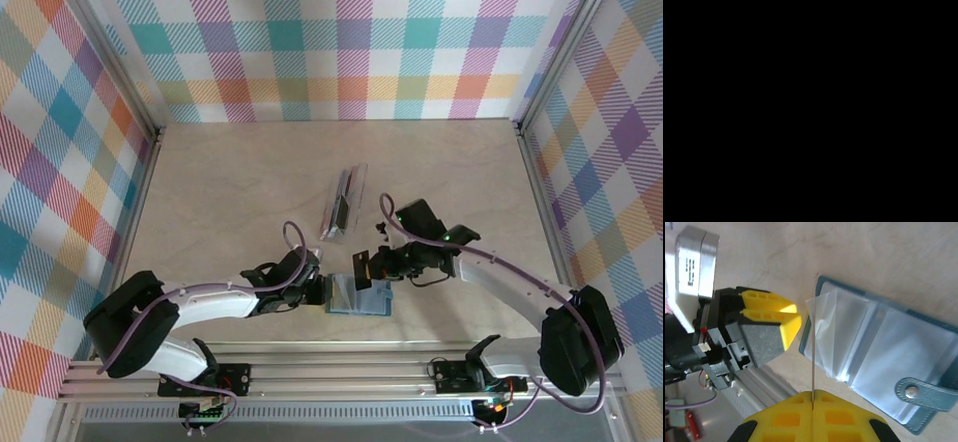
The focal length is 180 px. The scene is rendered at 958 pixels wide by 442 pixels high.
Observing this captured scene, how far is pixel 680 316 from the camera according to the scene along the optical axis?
145 mm

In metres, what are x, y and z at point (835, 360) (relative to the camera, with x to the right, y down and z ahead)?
(0.029, 0.031, 0.201)

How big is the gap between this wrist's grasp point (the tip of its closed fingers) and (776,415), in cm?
2.7

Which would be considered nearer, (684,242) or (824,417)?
(824,417)

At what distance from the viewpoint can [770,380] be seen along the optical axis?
1.019 feet

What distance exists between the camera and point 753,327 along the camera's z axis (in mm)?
159

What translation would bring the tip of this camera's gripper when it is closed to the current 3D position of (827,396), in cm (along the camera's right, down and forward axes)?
(0.7, -0.6, -1.1)

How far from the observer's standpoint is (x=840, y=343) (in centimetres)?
19.2

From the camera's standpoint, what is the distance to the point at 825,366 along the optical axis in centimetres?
20.8

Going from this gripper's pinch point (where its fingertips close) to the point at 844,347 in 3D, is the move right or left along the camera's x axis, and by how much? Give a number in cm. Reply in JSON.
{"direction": "right", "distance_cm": 3.6}

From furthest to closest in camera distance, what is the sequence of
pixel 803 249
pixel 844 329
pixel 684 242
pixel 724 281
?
1. pixel 724 281
2. pixel 803 249
3. pixel 844 329
4. pixel 684 242

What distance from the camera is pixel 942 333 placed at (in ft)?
0.448

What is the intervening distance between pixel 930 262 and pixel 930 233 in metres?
0.022

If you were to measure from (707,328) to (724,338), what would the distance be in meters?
0.015

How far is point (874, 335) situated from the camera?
0.554 feet

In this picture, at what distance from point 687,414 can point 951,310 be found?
0.837 metres

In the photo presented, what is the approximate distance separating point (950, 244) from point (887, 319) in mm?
69

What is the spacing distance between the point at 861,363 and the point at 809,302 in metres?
0.094

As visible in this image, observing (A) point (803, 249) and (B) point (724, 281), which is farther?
(B) point (724, 281)

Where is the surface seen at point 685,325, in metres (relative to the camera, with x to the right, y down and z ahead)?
(-0.106, -0.006, 0.153)

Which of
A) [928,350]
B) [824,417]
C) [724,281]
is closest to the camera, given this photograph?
[824,417]

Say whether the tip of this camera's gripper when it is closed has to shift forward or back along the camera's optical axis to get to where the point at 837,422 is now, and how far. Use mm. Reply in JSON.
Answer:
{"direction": "back", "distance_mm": 20}

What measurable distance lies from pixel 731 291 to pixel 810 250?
0.102m

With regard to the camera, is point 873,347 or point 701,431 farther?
point 701,431

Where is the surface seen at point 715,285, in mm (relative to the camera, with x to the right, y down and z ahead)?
(-201, -100, 382)

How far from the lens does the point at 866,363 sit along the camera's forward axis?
17.9cm

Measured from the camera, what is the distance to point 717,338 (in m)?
0.151
